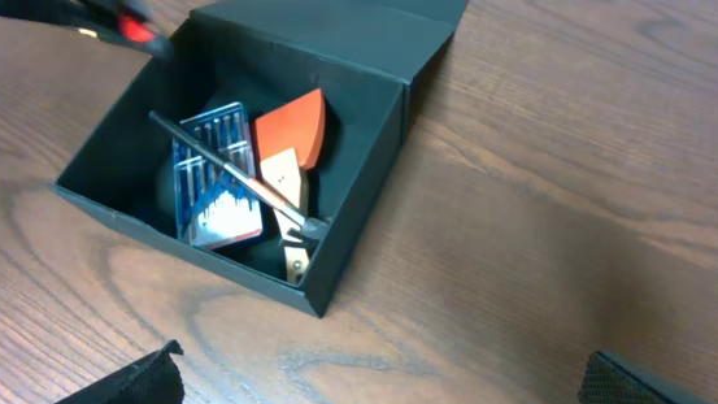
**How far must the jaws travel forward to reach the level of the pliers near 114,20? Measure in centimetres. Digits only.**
21.4

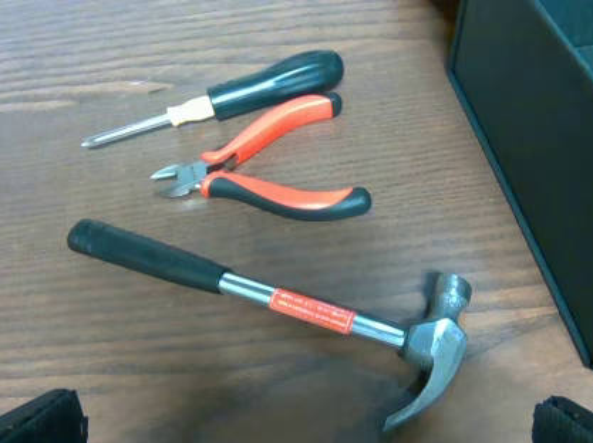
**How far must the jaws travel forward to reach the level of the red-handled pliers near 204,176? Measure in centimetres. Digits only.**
15.2

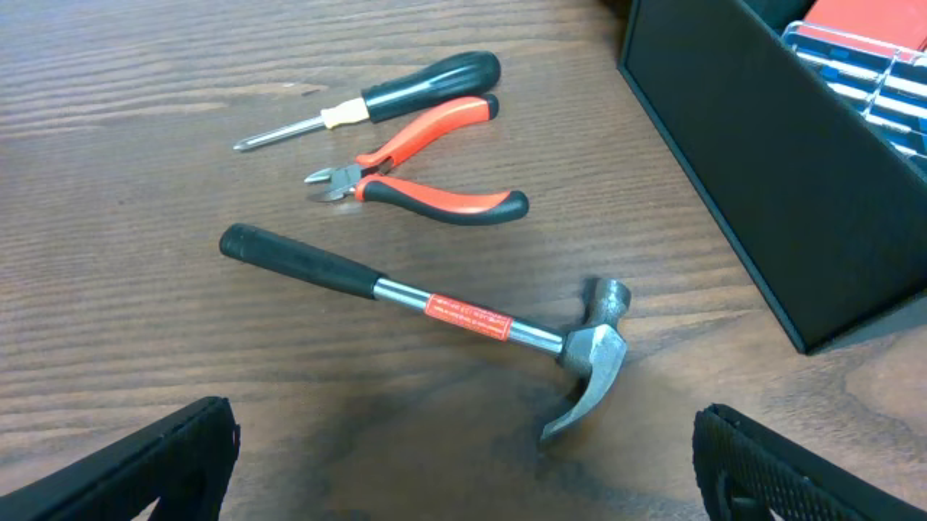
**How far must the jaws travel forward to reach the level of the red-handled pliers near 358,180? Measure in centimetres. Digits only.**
15.2

